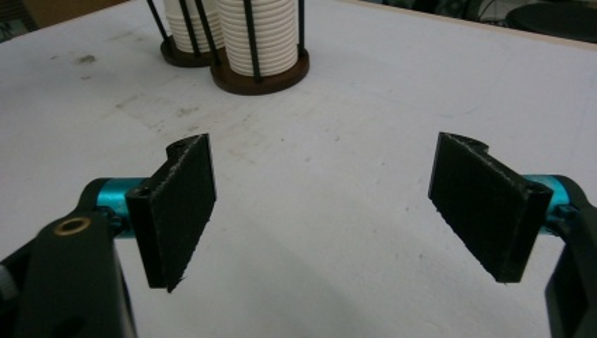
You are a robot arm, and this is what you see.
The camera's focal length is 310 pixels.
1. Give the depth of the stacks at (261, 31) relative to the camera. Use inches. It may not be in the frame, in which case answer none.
10.7in.
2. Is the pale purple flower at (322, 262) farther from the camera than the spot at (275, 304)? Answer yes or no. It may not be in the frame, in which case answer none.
none
